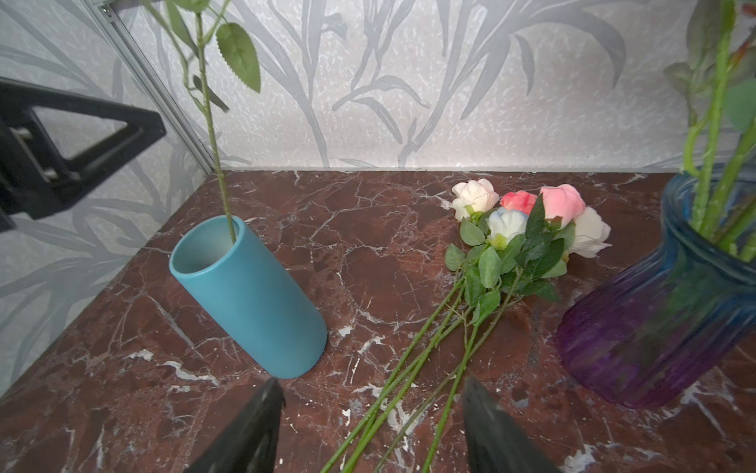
How far away is the purple vase at column 655, row 327 from the hand's fingertips?
[A] 26.6 centimeters
[B] 4.3 centimeters
[C] 7.9 centimeters
[D] 14.4 centimeters
A
Please report the distance between the fingertips and the blue vase at column 237, row 280.
[A] 34.0 centimeters
[B] 10.0 centimeters
[C] 18.4 centimeters
[D] 62.8 centimeters
C
